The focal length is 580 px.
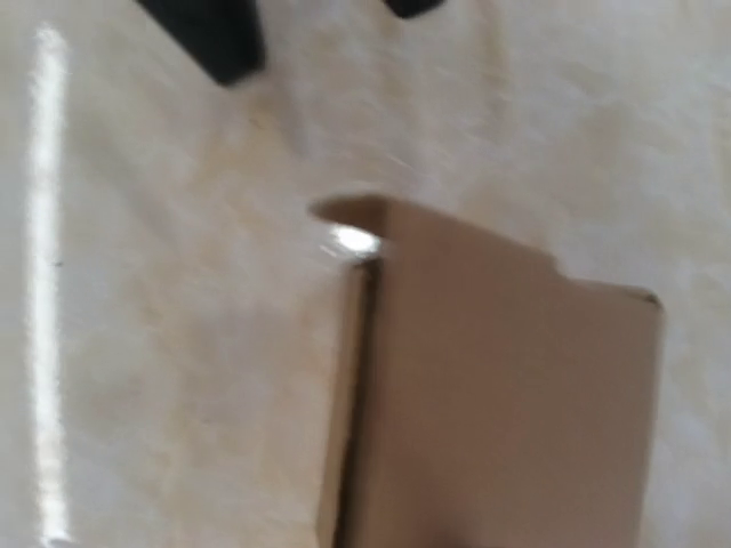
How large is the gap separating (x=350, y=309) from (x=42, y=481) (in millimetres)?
142

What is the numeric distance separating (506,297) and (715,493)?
168mm

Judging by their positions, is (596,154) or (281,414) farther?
(596,154)

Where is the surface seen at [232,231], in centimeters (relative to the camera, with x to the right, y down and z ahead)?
(-5.1, -1.7, 22.8)

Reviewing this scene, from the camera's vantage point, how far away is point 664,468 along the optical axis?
261mm

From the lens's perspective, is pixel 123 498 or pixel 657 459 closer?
pixel 123 498

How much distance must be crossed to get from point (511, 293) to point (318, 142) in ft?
0.332

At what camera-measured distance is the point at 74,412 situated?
210 mm

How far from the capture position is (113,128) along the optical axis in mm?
220

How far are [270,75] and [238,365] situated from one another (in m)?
0.120

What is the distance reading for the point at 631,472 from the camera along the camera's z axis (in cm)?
25.0

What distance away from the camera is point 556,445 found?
0.750 ft

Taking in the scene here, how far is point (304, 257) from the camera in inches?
9.18

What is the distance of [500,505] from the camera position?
8.66 inches

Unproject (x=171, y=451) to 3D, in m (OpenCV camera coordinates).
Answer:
(-0.074, 0.069, 0.217)

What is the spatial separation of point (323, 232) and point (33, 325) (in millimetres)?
122

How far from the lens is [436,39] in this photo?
0.828 feet

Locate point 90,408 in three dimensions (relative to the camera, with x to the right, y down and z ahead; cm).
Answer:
(-10.5, 5.2, 21.2)

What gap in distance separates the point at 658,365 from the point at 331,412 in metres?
0.161

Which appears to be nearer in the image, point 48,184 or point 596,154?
point 48,184

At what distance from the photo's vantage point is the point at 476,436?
0.221 m
